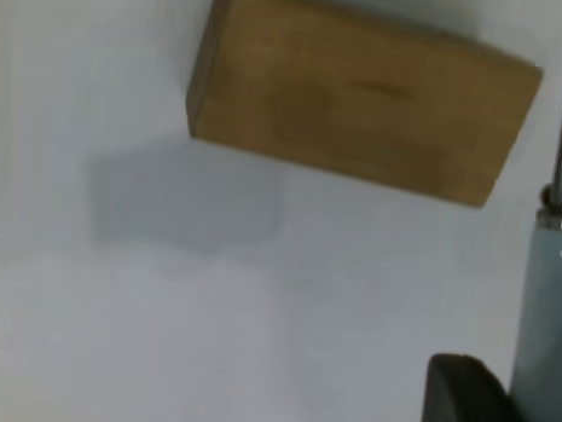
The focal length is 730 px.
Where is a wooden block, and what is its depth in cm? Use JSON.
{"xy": [311, 81], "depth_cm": 14.6}
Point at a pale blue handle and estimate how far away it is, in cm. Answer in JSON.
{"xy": [560, 310], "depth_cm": 10.9}
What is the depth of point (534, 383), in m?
0.109
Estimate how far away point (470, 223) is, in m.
0.193
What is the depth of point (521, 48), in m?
0.176
